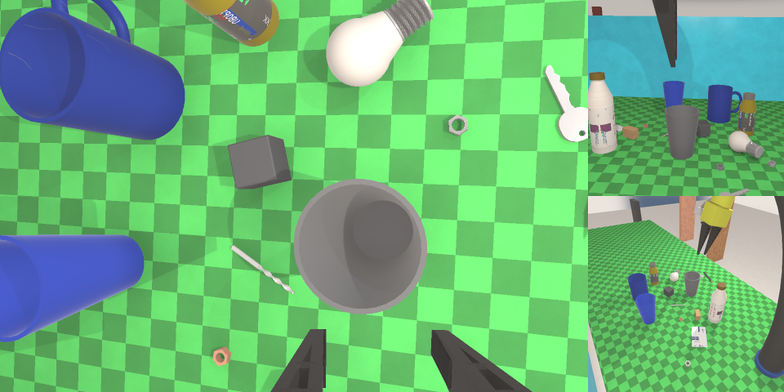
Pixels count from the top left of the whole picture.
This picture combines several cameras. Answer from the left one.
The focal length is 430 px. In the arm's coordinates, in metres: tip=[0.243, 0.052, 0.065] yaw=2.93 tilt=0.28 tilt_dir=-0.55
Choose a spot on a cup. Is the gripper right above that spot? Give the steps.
Cup: pixel (360, 246)
Where the gripper would land: (411, 267)
Offset right in the picture ≈ -0.043 m
Offset up in the picture ≈ 0.002 m
Picture right, in the arm's axes = (cos(yaw), sin(yaw)) = (cos(2.93), sin(2.93)) = (-0.978, 0.210)
Picture up, in the arm's axes = (-sin(yaw), cos(yaw)) = (-0.210, -0.978)
Move = offset right · picture right + offset up · picture up = -0.043 · (-0.978, 0.210) + 0.002 · (-0.210, -0.978) = (0.042, -0.011) m
New position = tip + move = (0.243, 0.052) + (0.042, -0.011) = (0.285, 0.041) m
Distance to move = √(0.042² + (-0.011)²) = 0.043 m
Lined up (within 0.02 m)? 0.043 ≥ 0.02, so no
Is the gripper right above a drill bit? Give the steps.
Drill bit: pixel (261, 268)
Where the gripper would land: (411, 267)
Offset right in the picture ≈ -0.126 m
Offset up in the picture ≈ -0.021 m
Picture right, in the arm's axes = (cos(yaw), sin(yaw)) = (cos(2.93), sin(2.93)) = (-0.978, 0.210)
Picture up, in the arm's axes = (-sin(yaw), cos(yaw)) = (-0.210, -0.978)
Move = offset right · picture right + offset up · picture up = -0.126 · (-0.978, 0.210) + (-0.021) · (-0.210, -0.978) = (0.128, -0.006) m
New position = tip + move = (0.243, 0.052) + (0.128, -0.006) = (0.371, 0.046) m
Distance to move = √(0.128² + (-0.006)²) = 0.128 m
Lined up (within 0.02 m)? 0.128 ≥ 0.02, so no
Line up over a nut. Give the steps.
Nut: pixel (461, 119)
Where the gripper would land: (411, 267)
Offset right in the picture ≈ 0.028 m
Offset up in the picture ≈ 0.096 m
Picture right, in the arm's axes = (cos(yaw), sin(yaw)) = (cos(2.93), sin(2.93)) = (-0.978, 0.210)
Picture up, in the arm's axes = (-sin(yaw), cos(yaw)) = (-0.210, -0.978)
Move = offset right · picture right + offset up · picture up = 0.028 · (-0.978, 0.210) + 0.096 · (-0.210, -0.978) = (-0.048, -0.088) m
New position = tip + move = (0.243, 0.052) + (-0.048, -0.088) = (0.195, -0.036) m
Distance to move = √((-0.048)² + (-0.088)²) = 0.100 m
Lined up to begin with (within 0.02 m)? 0.100 ≥ 0.02, so no
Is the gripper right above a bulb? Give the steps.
Bulb: pixel (373, 41)
Where the gripper would land: (411, 267)
Offset right in the picture ≈ -0.029 m
Offset up in the picture ≈ 0.144 m
Picture right, in the arm's axes = (cos(yaw), sin(yaw)) = (cos(2.93), sin(2.93)) = (-0.978, 0.210)
Picture up, in the arm's axes = (-sin(yaw), cos(yaw)) = (-0.210, -0.978)
Move = offset right · picture right + offset up · picture up = -0.029 · (-0.978, 0.210) + 0.144 · (-0.210, -0.978) = (-0.002, -0.147) m
New position = tip + move = (0.243, 0.052) + (-0.002, -0.147) = (0.241, -0.095) m
Distance to move = √((-0.002)² + (-0.147)²) = 0.147 m
Lined up (within 0.02 m)? 0.147 ≥ 0.02, so no
